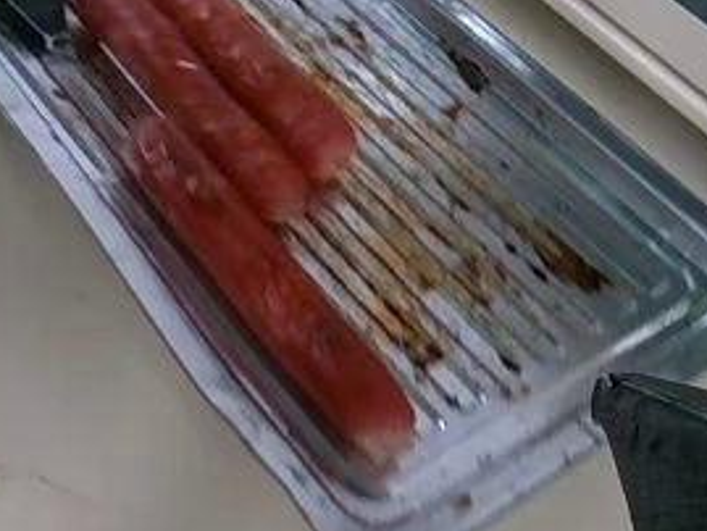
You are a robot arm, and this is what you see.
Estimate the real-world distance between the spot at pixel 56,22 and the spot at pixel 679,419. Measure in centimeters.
~21.7 cm
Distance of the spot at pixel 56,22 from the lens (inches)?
~10.5 in
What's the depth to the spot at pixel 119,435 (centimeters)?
~24.5 cm
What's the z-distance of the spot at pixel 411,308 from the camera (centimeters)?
~24.8 cm
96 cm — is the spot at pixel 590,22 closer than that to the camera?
yes
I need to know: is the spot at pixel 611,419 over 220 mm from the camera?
no
